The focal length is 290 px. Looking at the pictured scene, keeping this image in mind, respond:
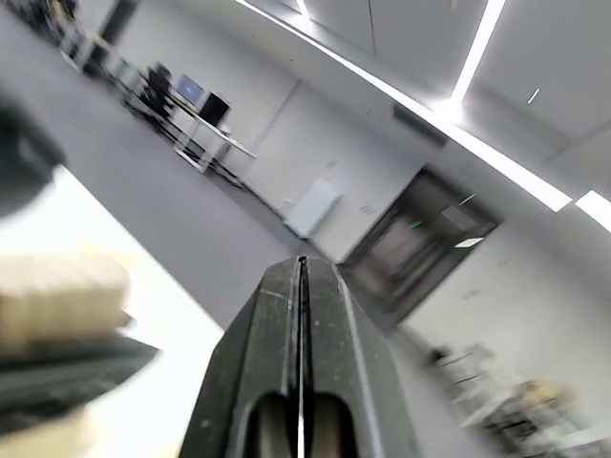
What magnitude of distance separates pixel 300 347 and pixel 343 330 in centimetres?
1.0

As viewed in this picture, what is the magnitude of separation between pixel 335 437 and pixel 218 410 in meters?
0.024

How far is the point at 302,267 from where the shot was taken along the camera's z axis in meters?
0.085

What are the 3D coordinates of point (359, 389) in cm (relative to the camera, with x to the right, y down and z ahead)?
(1.1, 2.9, 5.8)

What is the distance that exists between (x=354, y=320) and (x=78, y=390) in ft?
0.427

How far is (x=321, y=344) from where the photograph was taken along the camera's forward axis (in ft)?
0.205

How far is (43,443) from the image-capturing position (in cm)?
22.9

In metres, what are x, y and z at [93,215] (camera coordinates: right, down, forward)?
(-0.389, -0.057, 0.539)

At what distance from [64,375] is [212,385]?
10.4 centimetres

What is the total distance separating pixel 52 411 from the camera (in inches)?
4.58

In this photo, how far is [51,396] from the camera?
0.377 feet

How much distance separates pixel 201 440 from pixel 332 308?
3.7cm

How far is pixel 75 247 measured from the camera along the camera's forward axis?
43.8 cm

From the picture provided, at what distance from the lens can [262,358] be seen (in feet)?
0.199

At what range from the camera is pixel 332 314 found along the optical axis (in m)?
0.067

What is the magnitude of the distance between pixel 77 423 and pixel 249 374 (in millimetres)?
315

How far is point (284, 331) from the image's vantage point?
6.4cm

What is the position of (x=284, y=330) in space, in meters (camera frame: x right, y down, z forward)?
(-0.004, 0.019, 0.065)
